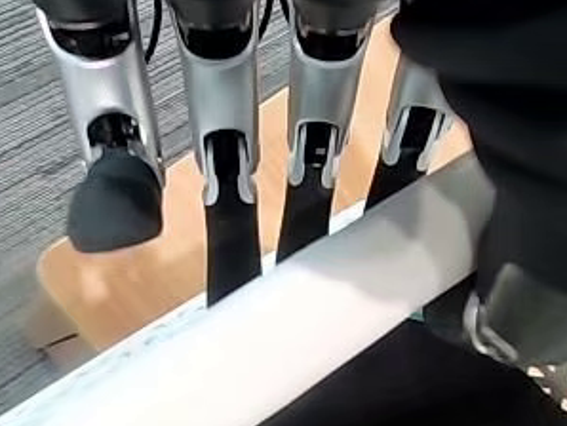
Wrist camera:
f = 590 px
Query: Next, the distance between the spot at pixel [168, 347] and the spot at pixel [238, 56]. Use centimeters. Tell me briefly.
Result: I get 7.2 cm.
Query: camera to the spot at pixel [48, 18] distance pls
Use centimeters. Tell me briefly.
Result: 10.2 cm or so.
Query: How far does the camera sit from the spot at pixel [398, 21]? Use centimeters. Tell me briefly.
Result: 6.5 cm.
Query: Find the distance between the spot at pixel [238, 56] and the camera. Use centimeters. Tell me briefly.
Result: Approximately 14.1 cm.
